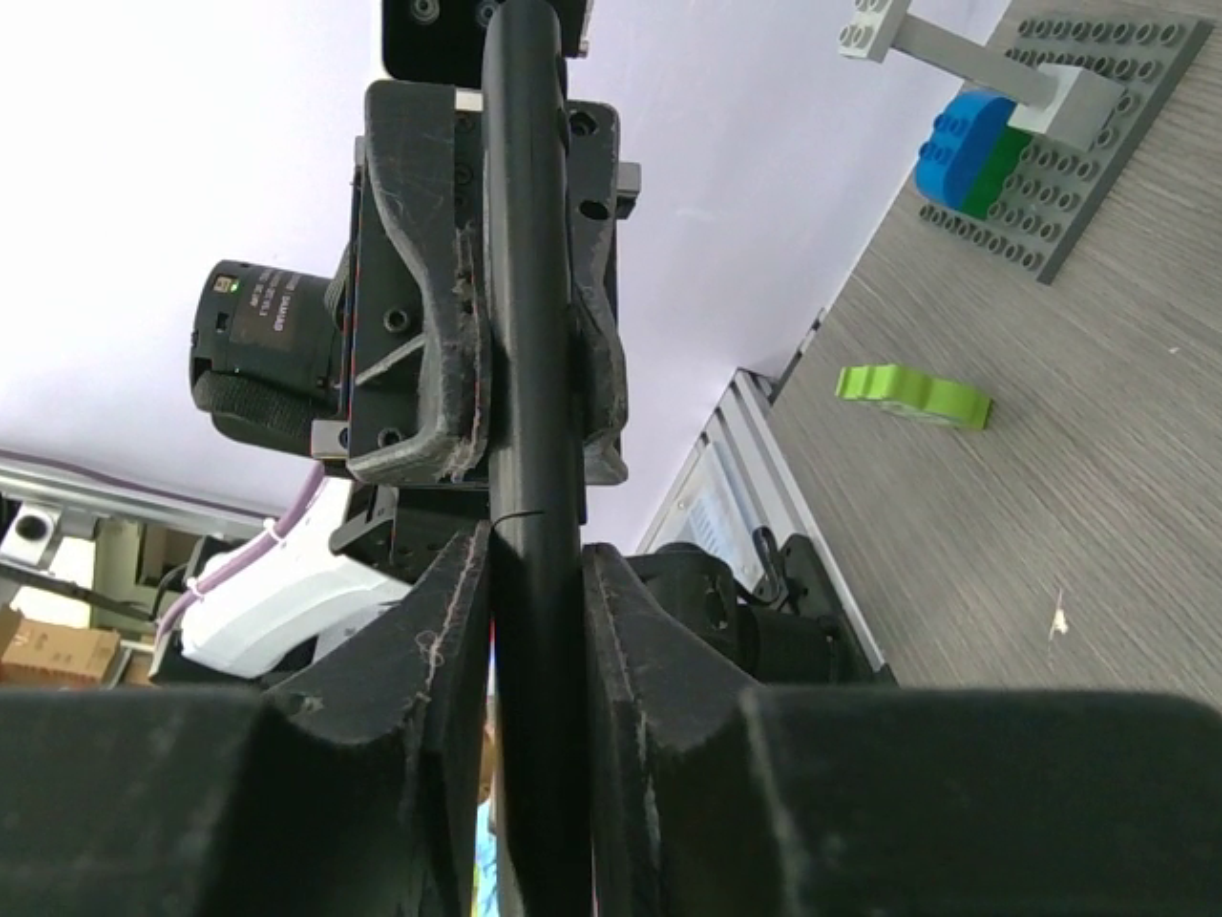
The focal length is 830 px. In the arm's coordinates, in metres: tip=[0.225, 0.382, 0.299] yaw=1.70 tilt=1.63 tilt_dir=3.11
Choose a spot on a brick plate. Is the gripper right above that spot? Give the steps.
Brick plate: pixel (1066, 167)
Where the gripper would land: right of the image
Error right in the image ≈ 0.054 m, ignoring height (the point only appears left of the landing spot because of the viewpoint)
Error up in the image ≈ 0.314 m
Image right, in the arm's axes = (cos(yaw), sin(yaw)) = (cos(1.70), sin(1.70)) = (-0.129, 0.992)
Image up, in the arm's axes = (-sin(yaw), cos(yaw)) = (-0.992, -0.129)
Move = error right × image right + error up × image up = 0.054 × (-0.129, 0.992) + 0.314 × (-0.992, -0.129) = (-0.318, 0.013) m
New position = tip + move = (0.225, 0.382) + (-0.318, 0.013) = (-0.093, 0.395) m
Distance to move = √((-0.318)² + 0.013²) = 0.318 m
Lined up (within 0.02 m)? 0.318 ≥ 0.02, so no
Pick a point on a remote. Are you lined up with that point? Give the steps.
Remote: pixel (531, 383)
Where the gripper would land: right of the image
Error right in the image ≈ 0.031 m, ignoring height (the point only appears left of the landing spot because of the viewpoint)
Error up in the image ≈ 0.007 m
Image right, in the arm's axes = (cos(yaw), sin(yaw)) = (cos(1.70), sin(1.70)) = (-0.129, 0.992)
Image up, in the arm's axes = (-sin(yaw), cos(yaw)) = (-0.992, -0.129)
Move = error right × image right + error up × image up = 0.031 × (-0.129, 0.992) + 0.007 × (-0.992, -0.129) = (-0.011, 0.030) m
New position = tip + move = (0.225, 0.382) + (-0.011, 0.030) = (0.214, 0.412) m
Distance to move = √((-0.011)² + 0.030²) = 0.032 m
Lined up (within 0.02 m)? 0.032 ≥ 0.02, so no
